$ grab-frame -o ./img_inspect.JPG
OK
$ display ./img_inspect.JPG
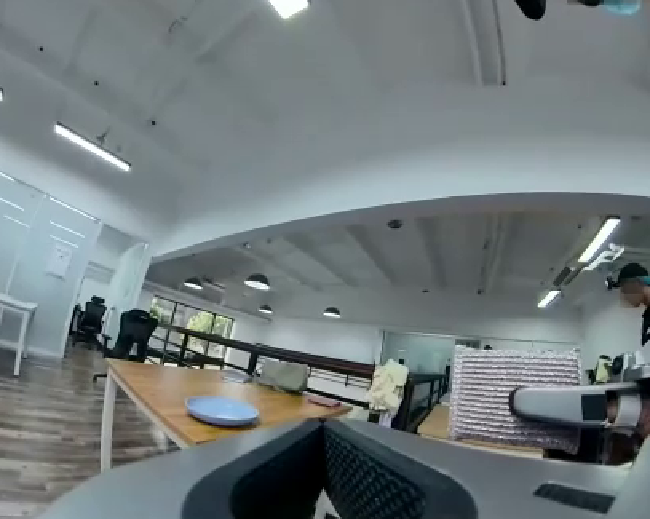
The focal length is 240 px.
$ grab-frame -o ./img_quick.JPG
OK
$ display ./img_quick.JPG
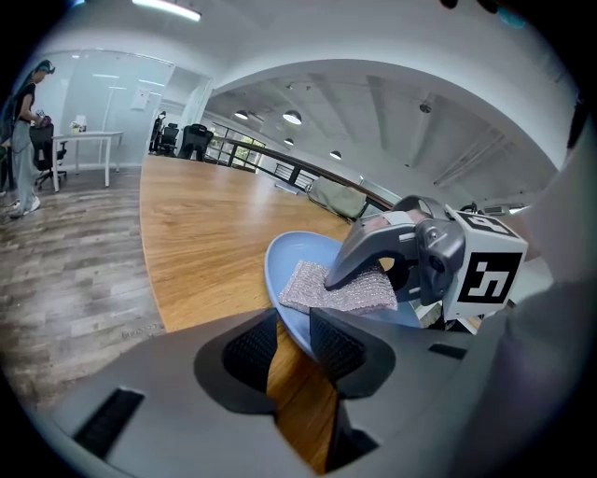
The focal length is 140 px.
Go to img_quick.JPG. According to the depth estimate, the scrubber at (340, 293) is 15cm from the camera.
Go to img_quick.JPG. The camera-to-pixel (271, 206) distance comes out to 43cm.
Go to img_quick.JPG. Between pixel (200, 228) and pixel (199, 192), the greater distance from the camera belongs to pixel (199, 192).
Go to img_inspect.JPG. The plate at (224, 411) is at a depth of 70cm.
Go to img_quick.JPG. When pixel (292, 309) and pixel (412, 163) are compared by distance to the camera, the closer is pixel (292, 309).
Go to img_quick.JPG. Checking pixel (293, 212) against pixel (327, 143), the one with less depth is pixel (293, 212).
